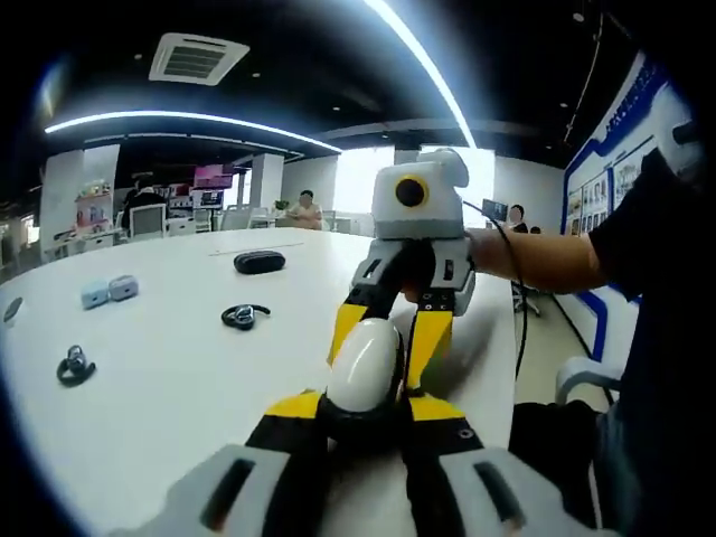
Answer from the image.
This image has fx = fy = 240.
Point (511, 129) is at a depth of 2.63m.
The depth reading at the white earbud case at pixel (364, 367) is 0.08m.
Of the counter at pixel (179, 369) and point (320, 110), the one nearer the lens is the counter at pixel (179, 369).
